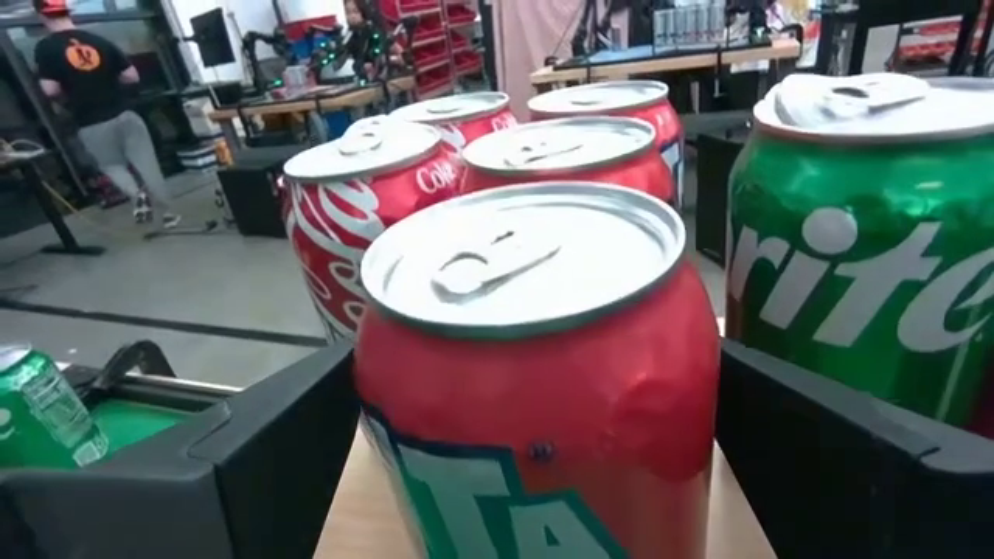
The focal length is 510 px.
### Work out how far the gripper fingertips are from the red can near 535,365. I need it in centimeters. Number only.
3.9

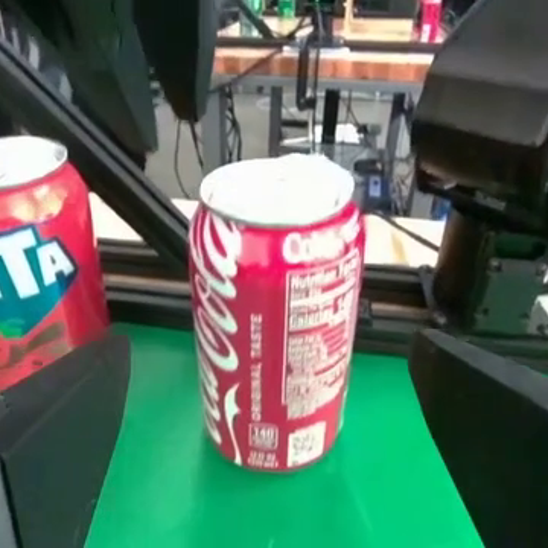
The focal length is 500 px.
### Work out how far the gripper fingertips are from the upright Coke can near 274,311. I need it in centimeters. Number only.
5.6

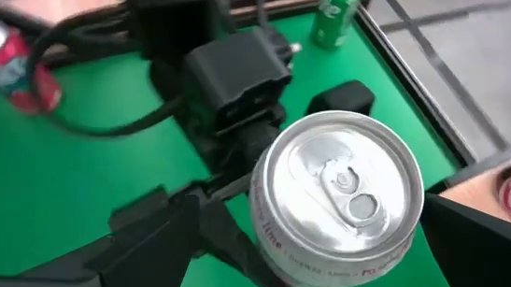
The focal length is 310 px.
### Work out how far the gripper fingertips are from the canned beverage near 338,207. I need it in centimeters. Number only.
0.9

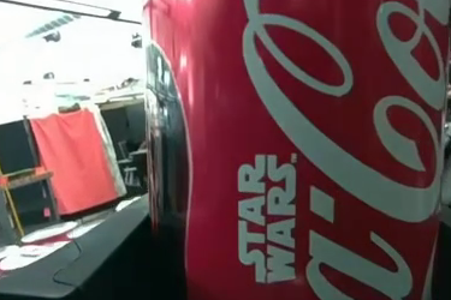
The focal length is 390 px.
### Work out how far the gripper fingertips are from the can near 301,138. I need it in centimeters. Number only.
4.5

